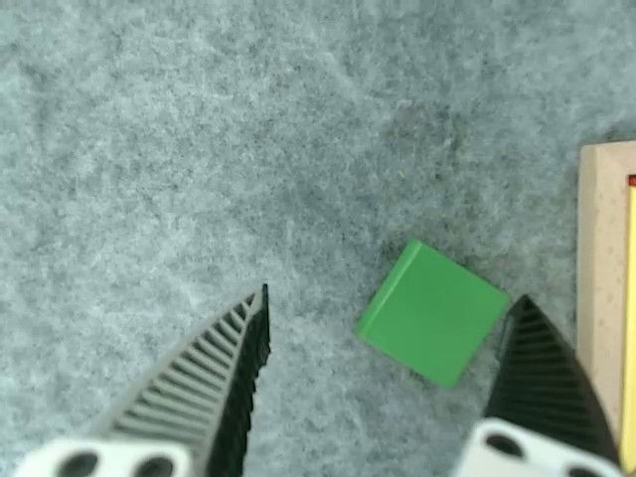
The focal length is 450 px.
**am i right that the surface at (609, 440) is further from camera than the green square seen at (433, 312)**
No.

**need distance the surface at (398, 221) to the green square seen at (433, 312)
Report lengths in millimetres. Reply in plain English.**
Straight line: 28 millimeters.

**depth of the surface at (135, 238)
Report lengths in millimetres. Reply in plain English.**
I'd say 130 millimeters.

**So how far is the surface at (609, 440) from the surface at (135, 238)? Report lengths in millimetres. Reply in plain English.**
The distance is about 119 millimeters.

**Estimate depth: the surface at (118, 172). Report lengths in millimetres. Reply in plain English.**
Maybe 128 millimeters.

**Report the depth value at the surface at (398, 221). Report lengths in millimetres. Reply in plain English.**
Roughly 133 millimeters from the viewpoint.

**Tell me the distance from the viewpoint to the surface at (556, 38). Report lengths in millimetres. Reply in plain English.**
I'd say 128 millimeters.

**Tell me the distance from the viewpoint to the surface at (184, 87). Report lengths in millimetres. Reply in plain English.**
Maybe 126 millimeters.

